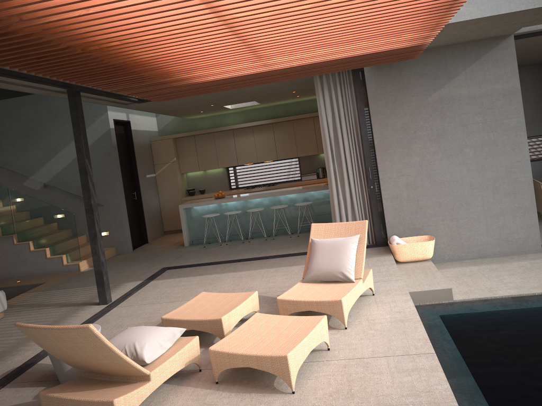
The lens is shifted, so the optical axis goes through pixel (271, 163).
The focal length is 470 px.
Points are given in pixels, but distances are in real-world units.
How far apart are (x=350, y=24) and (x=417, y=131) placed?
3.35 meters

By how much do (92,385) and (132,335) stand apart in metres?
0.43

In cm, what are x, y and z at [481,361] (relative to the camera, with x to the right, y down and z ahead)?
(181, 171, 402)

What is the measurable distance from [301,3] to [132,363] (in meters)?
2.81

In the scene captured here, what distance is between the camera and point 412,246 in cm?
680

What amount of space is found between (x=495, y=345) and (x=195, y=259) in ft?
17.8

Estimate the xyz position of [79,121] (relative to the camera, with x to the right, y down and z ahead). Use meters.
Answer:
(-2.58, -0.57, 6.28)

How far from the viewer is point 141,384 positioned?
334 cm

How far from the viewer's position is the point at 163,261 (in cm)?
876

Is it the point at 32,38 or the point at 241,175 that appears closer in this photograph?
the point at 32,38

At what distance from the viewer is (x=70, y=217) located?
9.00m

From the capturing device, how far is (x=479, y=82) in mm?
6977

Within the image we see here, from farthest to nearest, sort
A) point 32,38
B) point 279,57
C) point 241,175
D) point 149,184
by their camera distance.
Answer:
point 241,175
point 149,184
point 279,57
point 32,38

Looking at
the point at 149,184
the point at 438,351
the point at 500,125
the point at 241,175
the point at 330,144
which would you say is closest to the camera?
the point at 438,351

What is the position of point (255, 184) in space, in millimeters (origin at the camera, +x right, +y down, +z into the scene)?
(-407, 567, 12629)

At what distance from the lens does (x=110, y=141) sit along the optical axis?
33.5 ft

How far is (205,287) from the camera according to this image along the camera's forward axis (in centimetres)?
658

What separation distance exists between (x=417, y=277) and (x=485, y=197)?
1.85 meters

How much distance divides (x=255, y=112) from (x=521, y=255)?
289 inches

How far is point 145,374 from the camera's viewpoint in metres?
3.33

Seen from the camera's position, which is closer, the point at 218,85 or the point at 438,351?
the point at 438,351

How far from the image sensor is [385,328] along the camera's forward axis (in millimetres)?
4262

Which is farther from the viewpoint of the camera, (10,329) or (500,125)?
(500,125)
